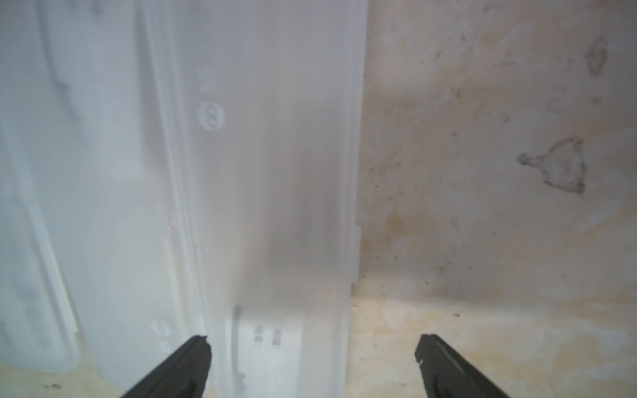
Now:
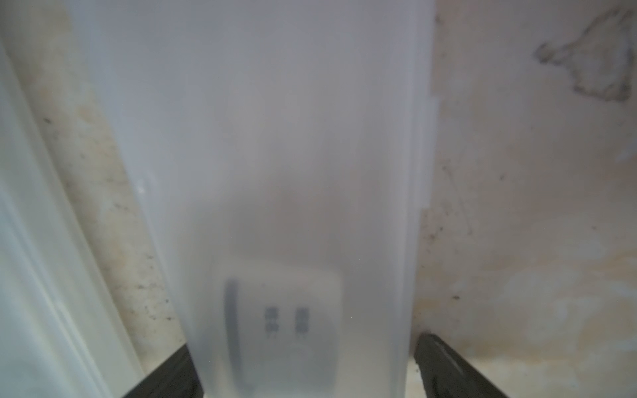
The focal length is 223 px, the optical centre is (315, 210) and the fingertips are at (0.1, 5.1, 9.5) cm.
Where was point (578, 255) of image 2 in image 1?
[550, 295]
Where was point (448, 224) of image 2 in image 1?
[454, 261]
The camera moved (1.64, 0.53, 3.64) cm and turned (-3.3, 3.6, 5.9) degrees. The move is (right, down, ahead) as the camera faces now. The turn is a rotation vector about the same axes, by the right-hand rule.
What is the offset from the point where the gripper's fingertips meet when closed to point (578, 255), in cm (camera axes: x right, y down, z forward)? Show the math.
In image 1: (550, 295)
Lens distortion: small
Corrected for the turn = (550, 295) rotated by (3.3, -3.6, -5.9) degrees = (525, 254)
Parallax in x = 525 - 578 = -53 px
Pixels from centre = 525 - 315 = 210 px
Depth = (focal length * move right - pixels from centre * move ahead) / parallax = (223 * 1.64 - 210 * 3.64) / (-53) = (365.72 - 764.4) / (-53) = -398.68 / (-53) = 7.5 cm
Right of the camera = (x - centre x) * depth / focal length = (578 - 315) * 7.5 / 223 = 8.8 cm
Down from the camera = (y - centre y) * depth / focal length = (255 - 210) * 7.5 / 223 = 1.5 cm
Offset = (right, down, depth) - fingertips = (8.8, 1.5, 7.5) - (0.1, 5.1, 9.5) = (8.7, -3.6, -2.0) cm
Would the fingertips close on that exact spot? no
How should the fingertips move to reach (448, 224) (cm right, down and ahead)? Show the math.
In image 1: (454, 261)
Lens distortion: small
Corrected for the turn = (454, 261) rotated by (3.3, -3.6, -5.9) degrees = (438, 233)
Parallax in x = 438 - 448 = -10 px
Pixels from centre = 438 - 315 = 123 px
Depth = (focal length * move right - pixels from centre * move ahead) / parallax = (223 * 1.64 - 123 * 3.64) / (-10) = (365.72 - 447.72) / (-10) = -82 / (-10) = 8.2 cm
Right of the camera = (x - centre x) * depth / focal length = (448 - 315) * 8.2 / 223 = 4.9 cm
Down from the camera = (y - centre y) * depth / focal length = (224 - 210) * 8.2 / 223 = 0.5 cm
Offset = (right, down, depth) - fingertips = (4.9, 0.5, 8.2) - (0.1, 5.1, 9.5) = (4.8, -4.6, -1.3) cm
Would the fingertips close on that exact spot? no
